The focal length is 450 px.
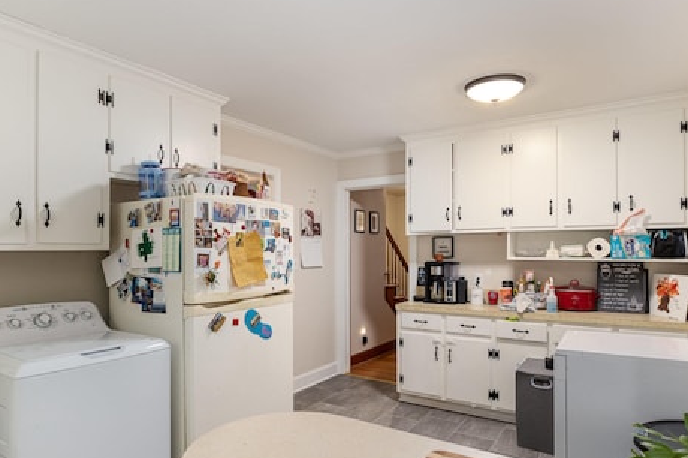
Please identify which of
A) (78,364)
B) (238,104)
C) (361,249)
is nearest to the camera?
(78,364)

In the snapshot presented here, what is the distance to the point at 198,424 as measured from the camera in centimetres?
226

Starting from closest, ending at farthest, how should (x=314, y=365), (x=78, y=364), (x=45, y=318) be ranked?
1. (x=78, y=364)
2. (x=45, y=318)
3. (x=314, y=365)

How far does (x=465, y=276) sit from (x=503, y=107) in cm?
156

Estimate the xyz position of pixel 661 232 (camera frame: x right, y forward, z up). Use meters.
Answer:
(2.29, 3.41, -0.03)

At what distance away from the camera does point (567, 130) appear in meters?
3.66

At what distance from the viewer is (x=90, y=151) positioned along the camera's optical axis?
2436mm

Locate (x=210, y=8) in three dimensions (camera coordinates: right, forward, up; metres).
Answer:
(-0.61, 2.07, 1.00)

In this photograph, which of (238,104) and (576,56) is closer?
(576,56)

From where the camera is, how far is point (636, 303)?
11.5 ft

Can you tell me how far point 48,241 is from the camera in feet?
7.40

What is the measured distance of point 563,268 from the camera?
3894 mm

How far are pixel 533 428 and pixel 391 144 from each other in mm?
2818

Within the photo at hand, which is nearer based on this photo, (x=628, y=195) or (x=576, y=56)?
(x=576, y=56)

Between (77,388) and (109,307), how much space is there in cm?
90

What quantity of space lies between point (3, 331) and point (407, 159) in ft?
10.9

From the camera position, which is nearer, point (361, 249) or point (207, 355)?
point (207, 355)

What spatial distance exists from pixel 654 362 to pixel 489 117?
241 centimetres

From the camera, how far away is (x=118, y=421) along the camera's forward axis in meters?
1.98

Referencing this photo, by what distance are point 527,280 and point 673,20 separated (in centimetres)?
217

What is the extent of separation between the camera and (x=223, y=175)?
255 cm

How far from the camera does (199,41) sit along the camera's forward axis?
92.9 inches

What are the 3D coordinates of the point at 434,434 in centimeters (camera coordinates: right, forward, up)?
(67, 337, -155)
